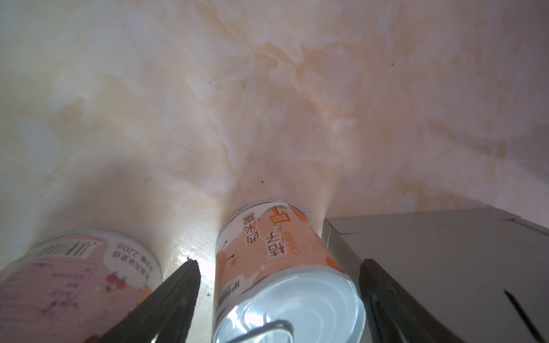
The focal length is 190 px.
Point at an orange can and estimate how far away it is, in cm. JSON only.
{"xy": [276, 258], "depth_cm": 8.7}
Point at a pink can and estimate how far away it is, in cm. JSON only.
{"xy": [74, 276], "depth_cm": 8.5}
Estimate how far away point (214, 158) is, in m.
0.119
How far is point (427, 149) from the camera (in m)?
0.164
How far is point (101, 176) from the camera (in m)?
0.105
